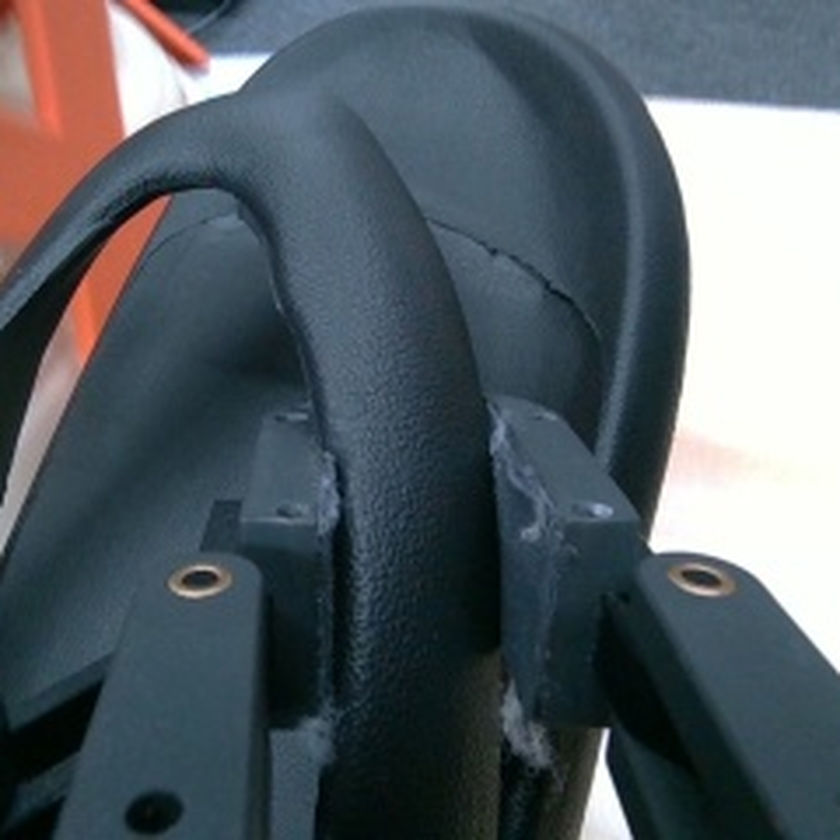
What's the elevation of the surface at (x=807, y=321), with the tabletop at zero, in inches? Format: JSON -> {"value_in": 0.0}
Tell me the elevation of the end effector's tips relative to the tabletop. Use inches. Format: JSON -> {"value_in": 5.1}
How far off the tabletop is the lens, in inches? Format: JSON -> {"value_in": 9.1}
